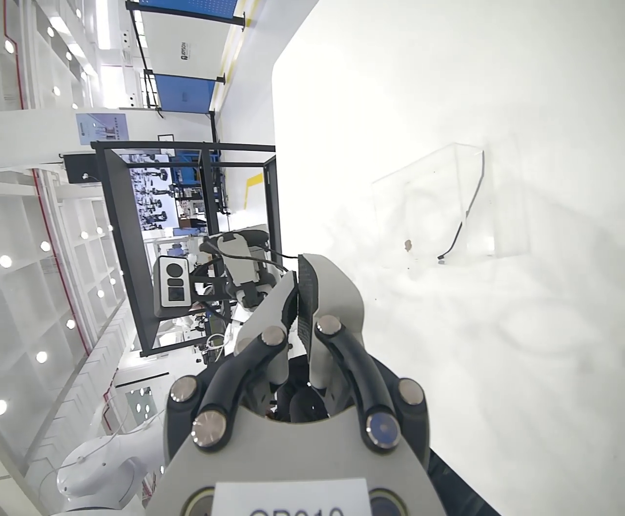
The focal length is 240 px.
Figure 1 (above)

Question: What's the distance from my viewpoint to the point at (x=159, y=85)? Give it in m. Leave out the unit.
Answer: 3.22

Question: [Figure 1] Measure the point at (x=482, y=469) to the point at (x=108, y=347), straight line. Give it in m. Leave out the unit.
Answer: 5.16

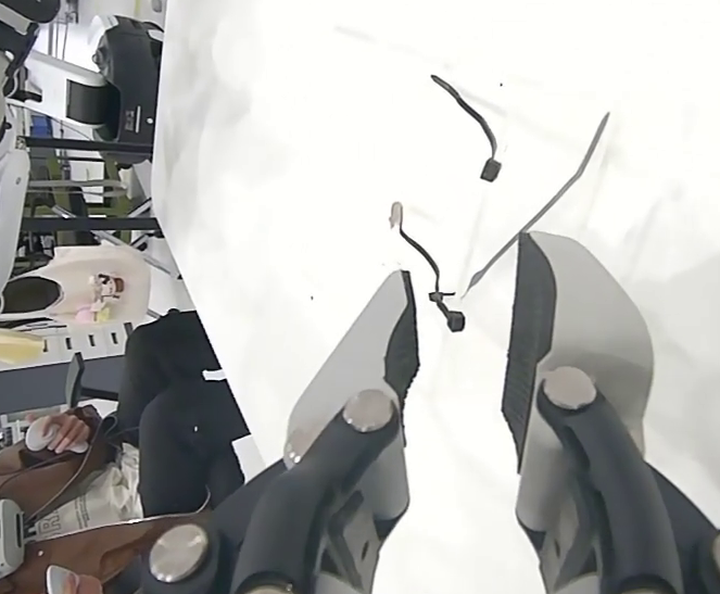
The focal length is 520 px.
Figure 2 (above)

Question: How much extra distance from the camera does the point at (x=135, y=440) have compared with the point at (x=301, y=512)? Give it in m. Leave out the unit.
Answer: 1.18

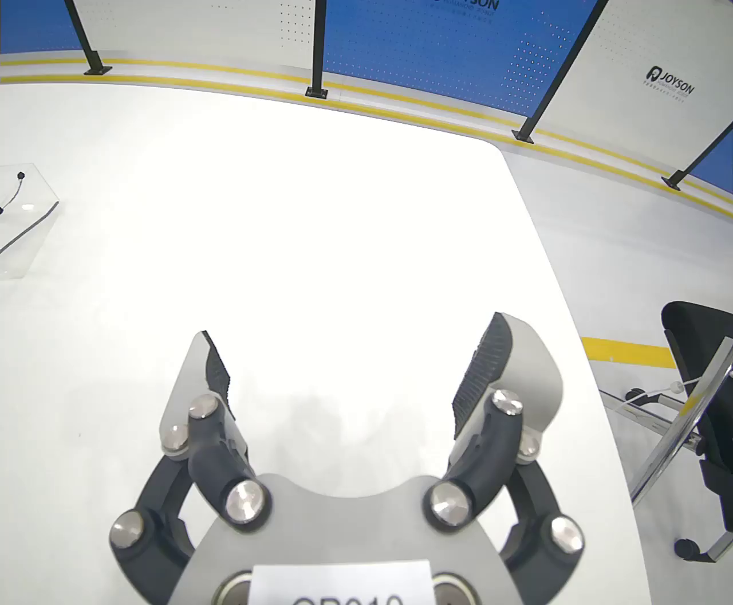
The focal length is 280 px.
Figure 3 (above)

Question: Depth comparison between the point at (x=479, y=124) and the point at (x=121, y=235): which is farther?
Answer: point at (x=479, y=124)

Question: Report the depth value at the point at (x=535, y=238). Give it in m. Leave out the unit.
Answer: 0.31

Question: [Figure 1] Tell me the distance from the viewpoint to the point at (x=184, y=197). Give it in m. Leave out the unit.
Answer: 3.72

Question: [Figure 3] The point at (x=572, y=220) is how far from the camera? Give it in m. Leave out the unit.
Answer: 1.42

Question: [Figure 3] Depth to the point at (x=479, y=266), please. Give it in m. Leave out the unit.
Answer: 0.27

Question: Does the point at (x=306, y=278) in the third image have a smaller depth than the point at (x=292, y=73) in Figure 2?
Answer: yes

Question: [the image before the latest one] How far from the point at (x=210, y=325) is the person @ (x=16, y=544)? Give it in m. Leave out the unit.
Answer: 0.98

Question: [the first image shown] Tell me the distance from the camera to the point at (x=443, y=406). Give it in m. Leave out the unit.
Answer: 0.25

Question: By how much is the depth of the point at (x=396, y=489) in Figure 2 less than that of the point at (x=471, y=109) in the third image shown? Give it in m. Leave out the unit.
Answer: 1.78

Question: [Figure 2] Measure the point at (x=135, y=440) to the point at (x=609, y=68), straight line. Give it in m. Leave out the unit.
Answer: 1.30

